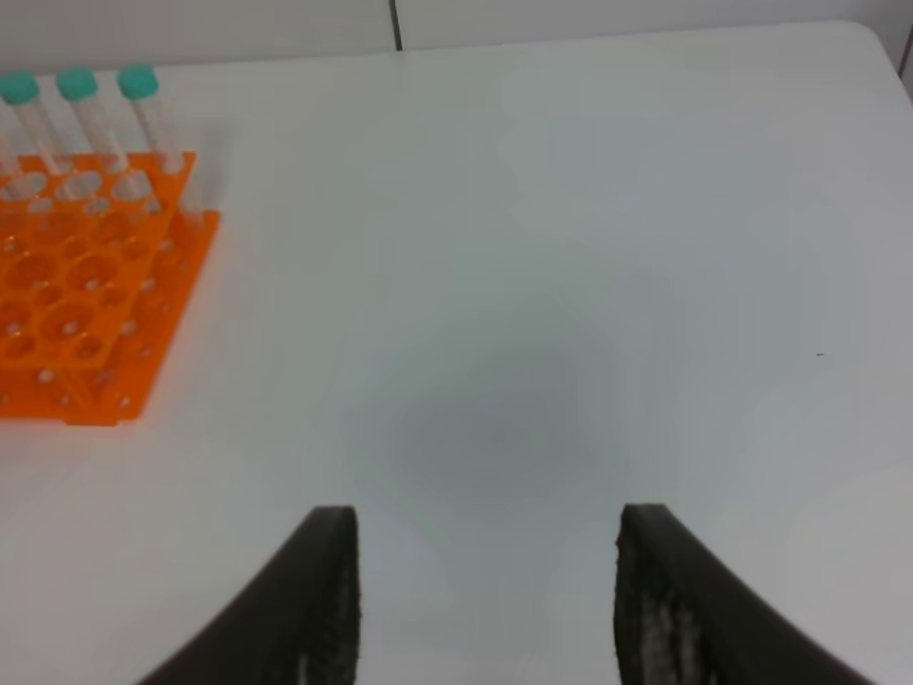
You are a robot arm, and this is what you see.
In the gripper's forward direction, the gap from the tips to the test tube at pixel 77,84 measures forty centimetres.
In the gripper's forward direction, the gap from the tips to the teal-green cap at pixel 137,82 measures thirty-nine centimetres.
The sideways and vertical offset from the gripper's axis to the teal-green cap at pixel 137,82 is sixteen centimetres to the left and two centimetres up.
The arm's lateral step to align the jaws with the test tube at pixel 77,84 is twenty centimetres to the left.
